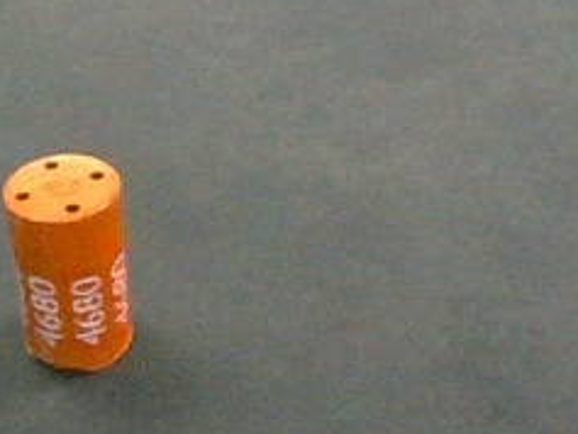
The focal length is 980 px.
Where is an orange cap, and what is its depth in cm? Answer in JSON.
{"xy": [59, 198], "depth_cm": 37.1}
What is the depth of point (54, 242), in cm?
36.3
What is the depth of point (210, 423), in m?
0.38
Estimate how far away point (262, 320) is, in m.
0.43
